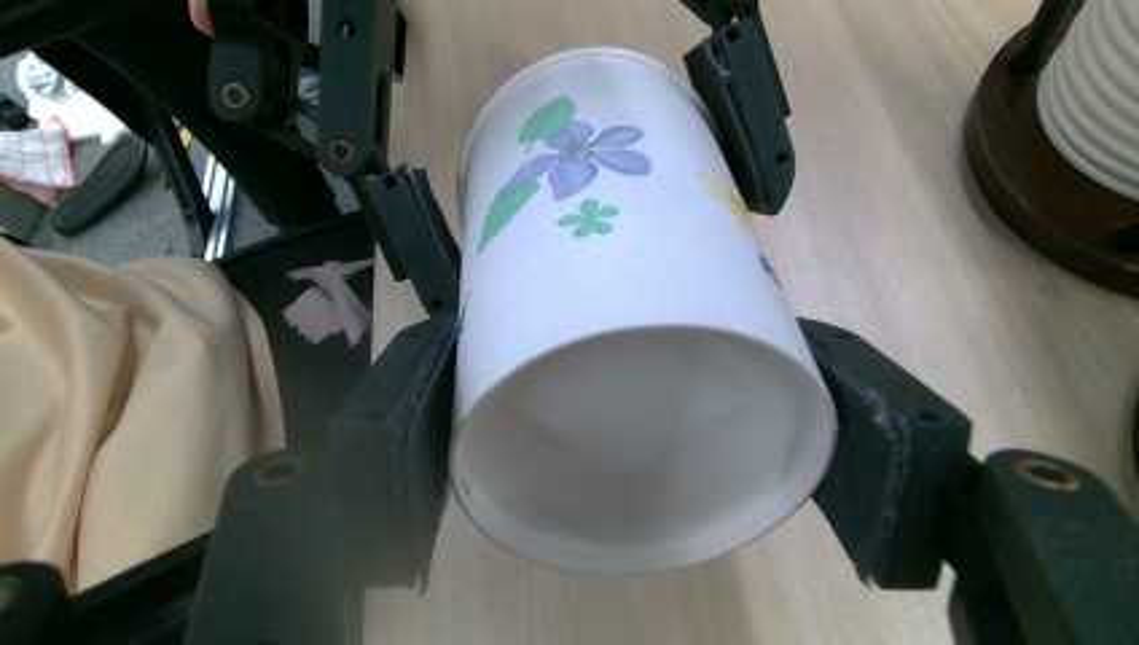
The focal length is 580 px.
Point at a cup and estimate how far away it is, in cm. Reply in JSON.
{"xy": [643, 450], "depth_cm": 7.3}
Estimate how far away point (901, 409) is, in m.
0.067
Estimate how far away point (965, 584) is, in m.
0.066
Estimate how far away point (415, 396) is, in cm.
6.8
